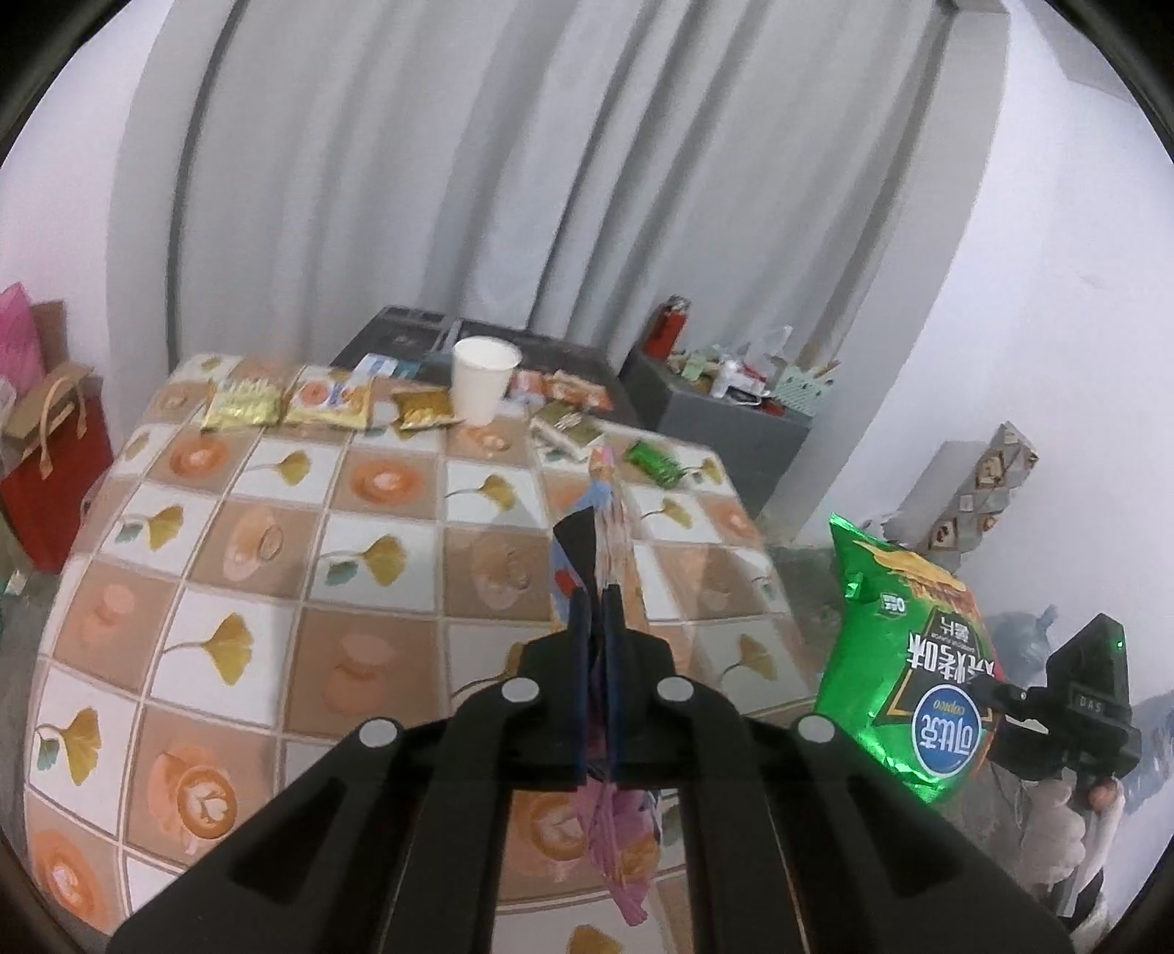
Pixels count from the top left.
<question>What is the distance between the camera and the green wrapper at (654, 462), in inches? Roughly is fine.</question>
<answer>22 in</answer>
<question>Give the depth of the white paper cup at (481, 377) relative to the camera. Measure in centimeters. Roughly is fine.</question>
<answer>46 cm</answer>
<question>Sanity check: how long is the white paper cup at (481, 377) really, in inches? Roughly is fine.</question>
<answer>4 in</answer>
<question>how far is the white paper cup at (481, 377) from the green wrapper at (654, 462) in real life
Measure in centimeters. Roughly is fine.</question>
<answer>23 cm</answer>
